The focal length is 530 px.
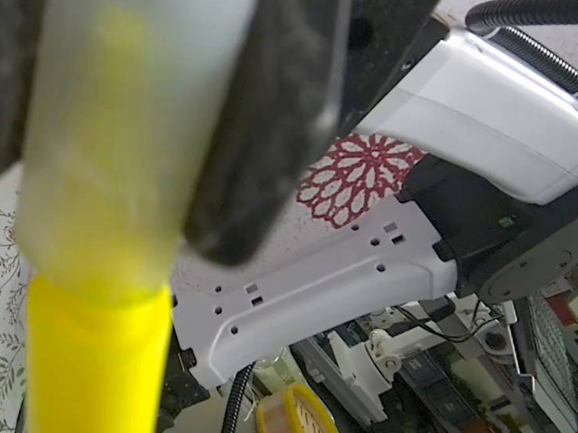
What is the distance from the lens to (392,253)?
428 millimetres

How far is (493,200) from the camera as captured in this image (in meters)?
0.425

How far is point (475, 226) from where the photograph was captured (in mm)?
424

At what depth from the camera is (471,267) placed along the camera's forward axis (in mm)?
423

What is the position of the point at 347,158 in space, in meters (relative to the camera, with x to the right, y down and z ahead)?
(0.065, -0.070, 0.744)

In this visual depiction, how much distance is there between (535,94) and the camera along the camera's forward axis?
0.337 m

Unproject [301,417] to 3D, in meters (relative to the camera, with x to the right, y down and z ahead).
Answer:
(0.008, 0.279, 0.857)

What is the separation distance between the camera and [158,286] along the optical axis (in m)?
0.059

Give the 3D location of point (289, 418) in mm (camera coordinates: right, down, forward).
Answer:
(-9, 278, 847)

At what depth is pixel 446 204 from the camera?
17.29 inches

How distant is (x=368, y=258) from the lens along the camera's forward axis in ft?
1.410

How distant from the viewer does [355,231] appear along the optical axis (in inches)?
17.43
